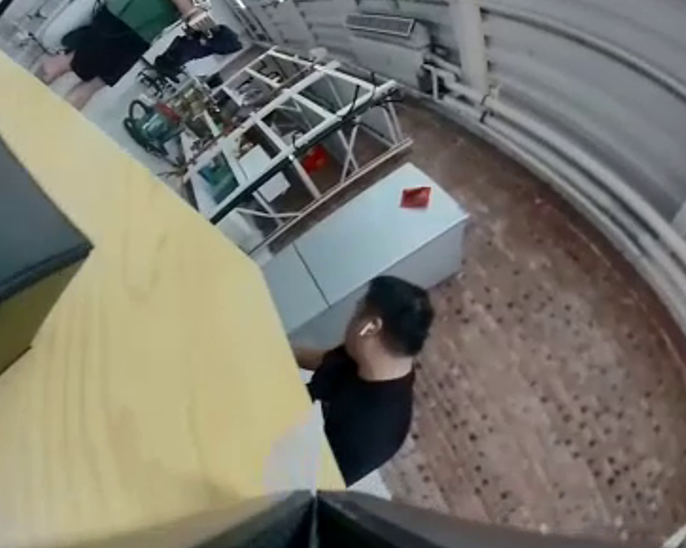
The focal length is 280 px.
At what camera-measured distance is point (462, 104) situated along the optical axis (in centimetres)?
241.9

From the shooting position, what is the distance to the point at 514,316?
1682 millimetres

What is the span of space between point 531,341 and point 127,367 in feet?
6.415

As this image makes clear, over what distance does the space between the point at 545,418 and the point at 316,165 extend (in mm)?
2451

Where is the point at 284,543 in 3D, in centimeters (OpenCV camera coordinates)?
(-1.6, 8.3, 6.2)

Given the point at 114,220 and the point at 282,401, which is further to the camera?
the point at 282,401

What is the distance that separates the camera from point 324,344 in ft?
5.917

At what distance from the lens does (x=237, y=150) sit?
2.700m

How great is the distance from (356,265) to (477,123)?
1.863 meters

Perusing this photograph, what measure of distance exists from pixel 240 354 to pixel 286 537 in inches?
8.81

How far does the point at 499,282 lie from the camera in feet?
5.982

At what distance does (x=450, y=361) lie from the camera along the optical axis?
66.12 inches

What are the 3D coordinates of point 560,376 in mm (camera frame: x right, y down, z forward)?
(1293, 524, 1409)

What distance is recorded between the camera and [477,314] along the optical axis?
176.9 cm

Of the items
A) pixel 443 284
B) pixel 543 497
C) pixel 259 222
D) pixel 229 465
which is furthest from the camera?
pixel 259 222

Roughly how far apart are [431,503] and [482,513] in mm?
301

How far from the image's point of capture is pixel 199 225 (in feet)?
1.268

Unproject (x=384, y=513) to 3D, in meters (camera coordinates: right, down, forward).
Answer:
(0.015, 0.073, 0.069)

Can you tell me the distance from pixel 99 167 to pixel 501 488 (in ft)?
6.470

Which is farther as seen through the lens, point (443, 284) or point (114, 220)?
point (443, 284)

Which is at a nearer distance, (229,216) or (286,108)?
(229,216)

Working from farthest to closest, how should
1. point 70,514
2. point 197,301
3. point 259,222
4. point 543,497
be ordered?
point 259,222 → point 543,497 → point 197,301 → point 70,514

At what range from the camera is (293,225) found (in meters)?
2.696
